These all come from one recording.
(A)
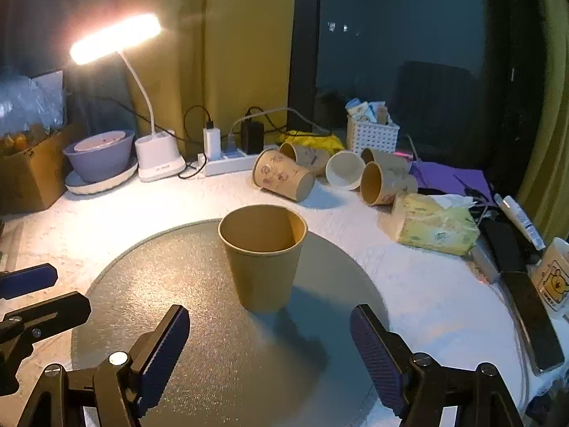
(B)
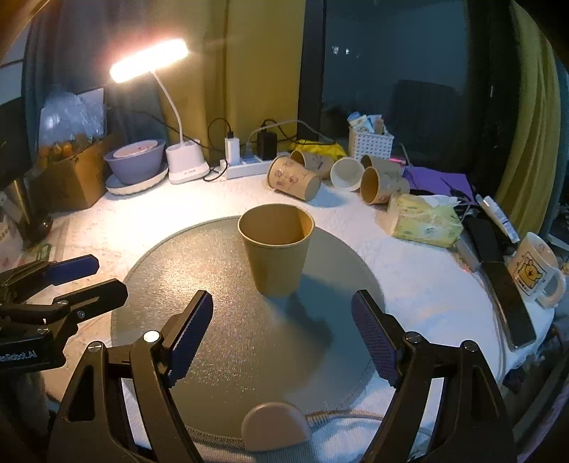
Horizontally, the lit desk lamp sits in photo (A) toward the left.
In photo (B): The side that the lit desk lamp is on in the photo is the left.
